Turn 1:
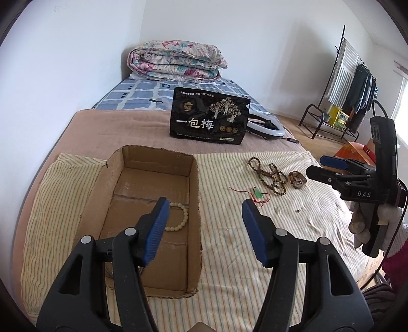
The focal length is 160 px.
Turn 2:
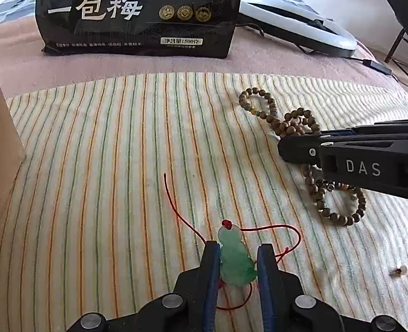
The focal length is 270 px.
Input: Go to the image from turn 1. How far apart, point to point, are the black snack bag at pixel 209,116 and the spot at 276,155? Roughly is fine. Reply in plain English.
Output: Somewhere around 10 inches.
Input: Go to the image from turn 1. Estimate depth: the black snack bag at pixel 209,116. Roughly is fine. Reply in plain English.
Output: 18 inches, roughly.
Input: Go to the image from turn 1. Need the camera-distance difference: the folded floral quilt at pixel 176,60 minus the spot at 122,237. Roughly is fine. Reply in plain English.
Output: Close to 35 inches.
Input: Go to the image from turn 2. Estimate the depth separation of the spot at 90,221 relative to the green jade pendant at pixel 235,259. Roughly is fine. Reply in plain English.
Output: The spot at 90,221 is farther by 1 inch.
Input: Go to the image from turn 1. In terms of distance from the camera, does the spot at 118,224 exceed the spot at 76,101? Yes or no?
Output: no
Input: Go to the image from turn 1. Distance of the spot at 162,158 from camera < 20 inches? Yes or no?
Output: yes
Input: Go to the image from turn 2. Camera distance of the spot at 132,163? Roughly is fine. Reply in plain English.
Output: Estimated at 7 inches.
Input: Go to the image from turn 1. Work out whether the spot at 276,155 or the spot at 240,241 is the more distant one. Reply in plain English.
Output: The spot at 276,155 is the more distant one.
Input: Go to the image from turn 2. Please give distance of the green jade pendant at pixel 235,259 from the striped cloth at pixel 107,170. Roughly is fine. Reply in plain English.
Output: Estimated: 4 inches.
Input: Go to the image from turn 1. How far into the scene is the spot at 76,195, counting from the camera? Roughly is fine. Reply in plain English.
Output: 9 inches, roughly.
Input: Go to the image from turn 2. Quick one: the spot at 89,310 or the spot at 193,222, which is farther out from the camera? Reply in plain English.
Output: It would be the spot at 193,222.
